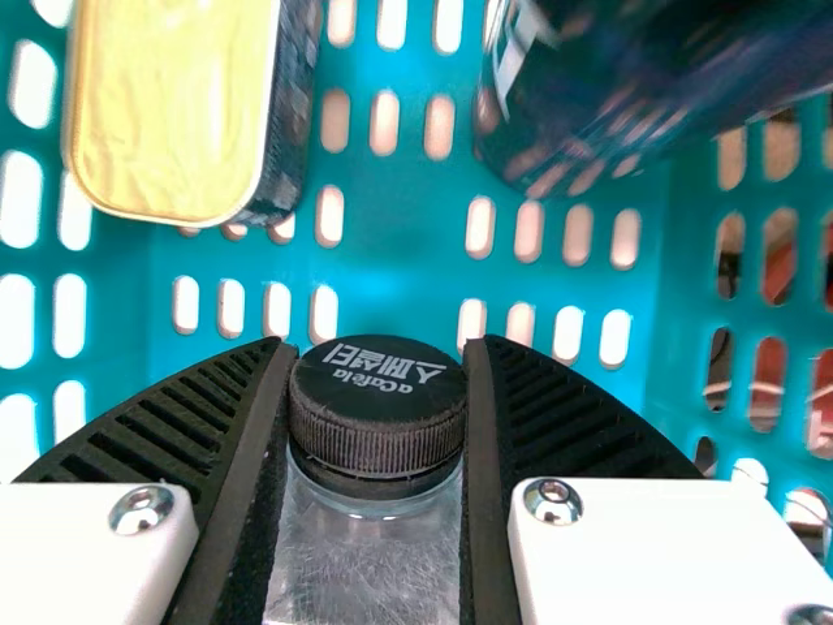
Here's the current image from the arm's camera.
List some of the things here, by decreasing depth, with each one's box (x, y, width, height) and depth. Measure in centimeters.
- teal plastic basket: [0, 0, 833, 509], 16.7 cm
- dark blue can: [474, 0, 359, 198], 9.4 cm

